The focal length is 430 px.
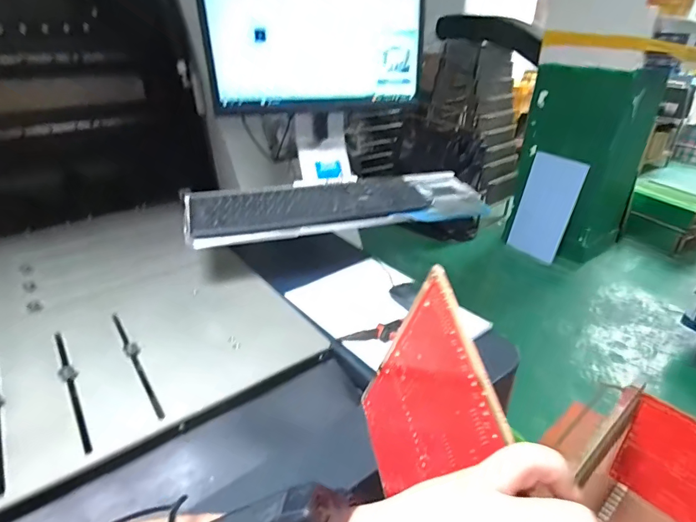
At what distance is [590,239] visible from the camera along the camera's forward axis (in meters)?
2.465

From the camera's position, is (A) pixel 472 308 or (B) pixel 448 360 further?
(A) pixel 472 308

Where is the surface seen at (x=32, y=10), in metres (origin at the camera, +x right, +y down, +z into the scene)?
(-0.759, -0.608, 1.132)

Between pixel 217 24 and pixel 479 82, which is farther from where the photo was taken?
pixel 479 82

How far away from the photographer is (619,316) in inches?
82.36

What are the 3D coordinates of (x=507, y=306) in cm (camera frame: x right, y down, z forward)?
(76.9, 21.9, 196.9)

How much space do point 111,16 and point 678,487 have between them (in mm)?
1666

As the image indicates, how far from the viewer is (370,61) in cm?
89.7

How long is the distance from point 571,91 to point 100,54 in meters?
2.206

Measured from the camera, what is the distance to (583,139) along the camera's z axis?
2290mm

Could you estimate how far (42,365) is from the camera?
61.3 cm

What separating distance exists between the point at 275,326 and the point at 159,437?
23.2cm

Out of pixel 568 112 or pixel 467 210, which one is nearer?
pixel 467 210

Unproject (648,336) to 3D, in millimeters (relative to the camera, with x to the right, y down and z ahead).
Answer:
(1478, 371, 1958)

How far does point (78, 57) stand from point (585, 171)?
2326 millimetres

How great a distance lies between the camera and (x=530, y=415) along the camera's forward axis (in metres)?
1.814

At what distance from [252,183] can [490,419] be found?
1051 mm

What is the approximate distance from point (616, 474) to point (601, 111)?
6.654 feet

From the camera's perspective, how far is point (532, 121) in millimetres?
2545

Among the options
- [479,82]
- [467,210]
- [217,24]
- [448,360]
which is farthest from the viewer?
[479,82]

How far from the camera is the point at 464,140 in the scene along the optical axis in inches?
104.78

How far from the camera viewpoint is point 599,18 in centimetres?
210.5

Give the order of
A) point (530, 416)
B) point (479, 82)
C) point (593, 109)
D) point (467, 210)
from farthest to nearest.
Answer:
point (479, 82) → point (593, 109) → point (530, 416) → point (467, 210)
